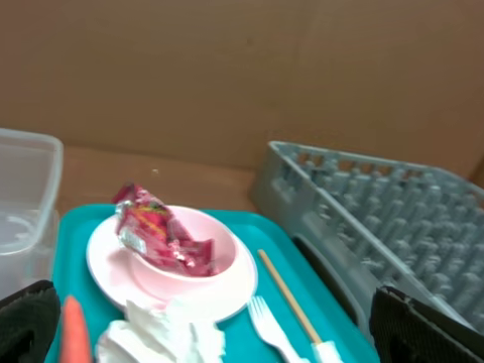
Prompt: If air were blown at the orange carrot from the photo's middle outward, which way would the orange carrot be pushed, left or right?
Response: left

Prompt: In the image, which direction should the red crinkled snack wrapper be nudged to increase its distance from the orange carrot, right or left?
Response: right

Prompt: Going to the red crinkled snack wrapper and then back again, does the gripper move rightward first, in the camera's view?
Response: no

